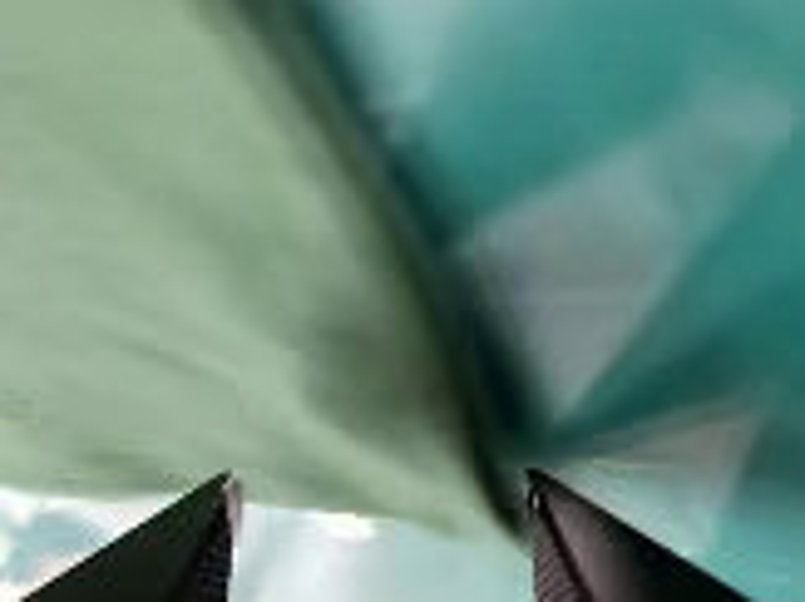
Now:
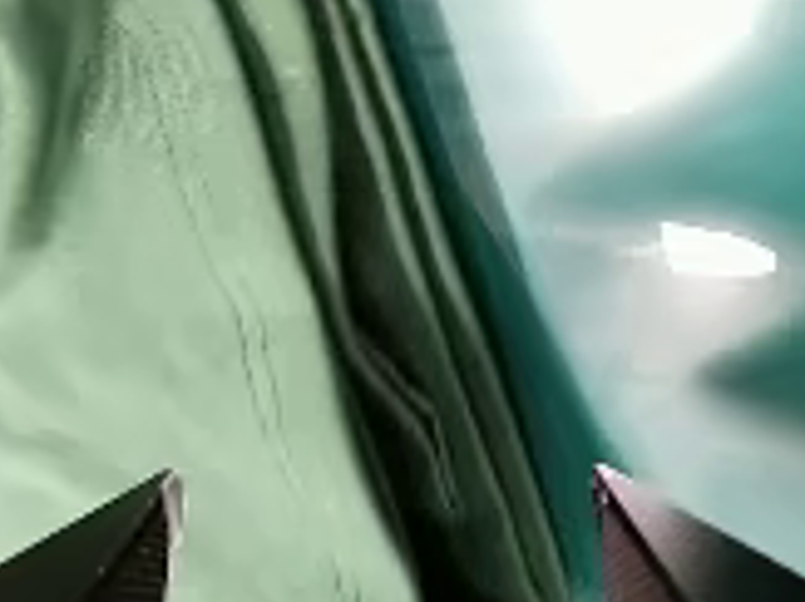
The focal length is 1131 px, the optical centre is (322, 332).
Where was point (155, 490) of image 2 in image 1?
on the gripper
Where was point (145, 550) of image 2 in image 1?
on the gripper
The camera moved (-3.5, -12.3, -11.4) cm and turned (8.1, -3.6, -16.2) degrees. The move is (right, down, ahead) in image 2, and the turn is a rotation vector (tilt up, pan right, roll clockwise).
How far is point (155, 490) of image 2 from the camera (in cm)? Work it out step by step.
Match in image 1: it moves with the camera, so can't triangulate
Depth by eye ≈ 15.8 cm
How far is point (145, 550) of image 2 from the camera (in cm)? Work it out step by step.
Match in image 1: it moves with the camera, so can't triangulate
Depth by eye ≈ 14.8 cm
